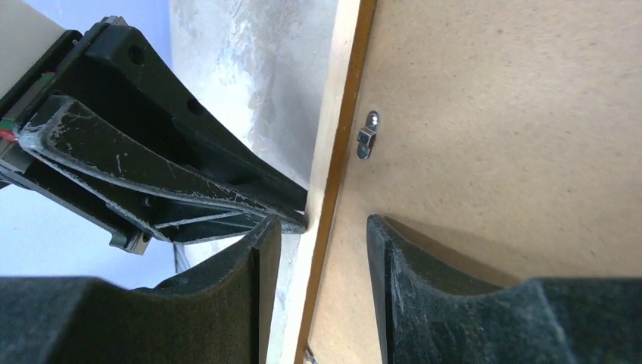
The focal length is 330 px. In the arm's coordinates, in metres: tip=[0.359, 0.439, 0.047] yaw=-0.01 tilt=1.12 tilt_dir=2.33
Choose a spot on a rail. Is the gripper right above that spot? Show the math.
Rail: at (341, 91)
Spot straight below the gripper: (359, 214)
Gap right in the picture ~ -0.002 m
Gap up in the picture ~ 0.058 m
Picture right, in the arm's axes = (cos(yaw), sin(yaw)) = (cos(-0.01), sin(-0.01)) = (1.000, -0.010)
Picture up, in the arm's axes = (-sin(yaw), cos(yaw)) = (0.010, 1.000)
Move = gap right * picture right + gap up * picture up = -0.002 * (1.000, -0.010) + 0.058 * (0.010, 1.000) = (-0.001, 0.058) m
Target = tip + move = (0.359, 0.439) + (-0.001, 0.058) = (0.358, 0.497) m
Distance to move = sqrt((-0.001)**2 + 0.058**2) = 0.058 m
Lined up (within 0.02 m)? 0.058 >= 0.02, so no
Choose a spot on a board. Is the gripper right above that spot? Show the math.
Board: at (493, 114)
Spot straight below the gripper: (359, 214)
Gap right in the picture ~ 0.062 m
Gap up in the picture ~ 0.047 m
Picture right, in the arm's axes = (cos(yaw), sin(yaw)) = (cos(-0.01), sin(-0.01)) = (1.000, -0.010)
Picture up, in the arm's axes = (-sin(yaw), cos(yaw)) = (0.010, 1.000)
Move = gap right * picture right + gap up * picture up = 0.062 * (1.000, -0.010) + 0.047 * (0.010, 1.000) = (0.062, 0.046) m
Target = tip + move = (0.359, 0.439) + (0.062, 0.046) = (0.421, 0.485) m
Distance to move = sqrt(0.062**2 + 0.046**2) = 0.077 m
Lined up (within 0.02 m)? 0.077 >= 0.02, so no
